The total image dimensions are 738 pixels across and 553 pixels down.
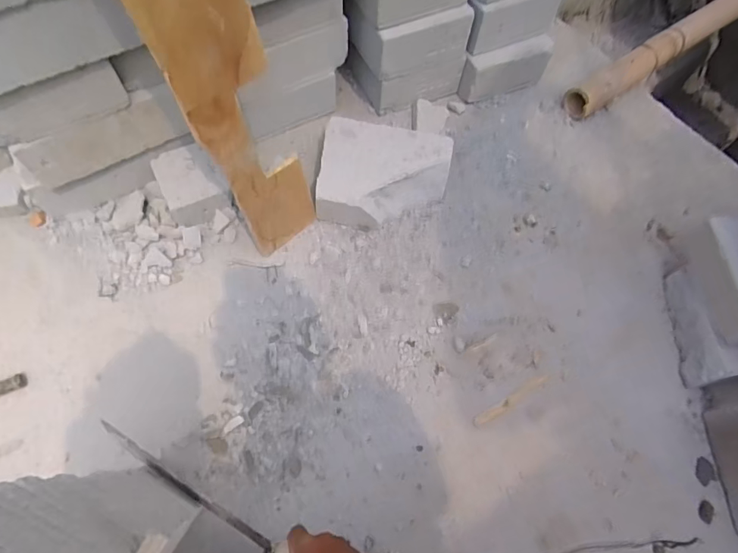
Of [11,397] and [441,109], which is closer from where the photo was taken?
[11,397]

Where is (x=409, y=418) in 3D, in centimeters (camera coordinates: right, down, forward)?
(6.6, 23.1, 74.5)

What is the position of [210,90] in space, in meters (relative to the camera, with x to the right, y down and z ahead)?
(-0.200, -0.236, 0.581)

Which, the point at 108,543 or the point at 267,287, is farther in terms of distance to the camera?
the point at 267,287

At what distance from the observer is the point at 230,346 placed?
2.567 ft

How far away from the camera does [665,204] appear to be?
3.129 ft

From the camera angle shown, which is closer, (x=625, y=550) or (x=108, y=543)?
(x=108, y=543)

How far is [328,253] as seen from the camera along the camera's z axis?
0.871m

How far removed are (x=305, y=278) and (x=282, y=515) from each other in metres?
0.387

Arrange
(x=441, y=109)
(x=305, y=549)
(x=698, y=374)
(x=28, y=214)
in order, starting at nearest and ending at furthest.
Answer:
(x=305, y=549) < (x=698, y=374) < (x=28, y=214) < (x=441, y=109)

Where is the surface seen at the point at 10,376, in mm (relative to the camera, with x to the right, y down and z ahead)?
(-581, 162, 743)

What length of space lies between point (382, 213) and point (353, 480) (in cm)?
48.1

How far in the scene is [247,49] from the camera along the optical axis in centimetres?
57.9

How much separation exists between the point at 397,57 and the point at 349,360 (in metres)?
0.597

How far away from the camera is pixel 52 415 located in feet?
2.385

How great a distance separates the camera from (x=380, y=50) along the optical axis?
2.887 feet

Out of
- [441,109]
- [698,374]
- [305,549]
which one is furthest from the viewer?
[441,109]

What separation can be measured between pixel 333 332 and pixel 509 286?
33.7cm

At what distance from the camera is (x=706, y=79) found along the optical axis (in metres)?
1.804

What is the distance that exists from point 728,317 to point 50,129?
1.094 metres

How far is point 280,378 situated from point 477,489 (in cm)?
35.4

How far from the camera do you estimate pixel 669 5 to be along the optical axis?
164.4cm

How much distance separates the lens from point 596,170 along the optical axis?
996mm
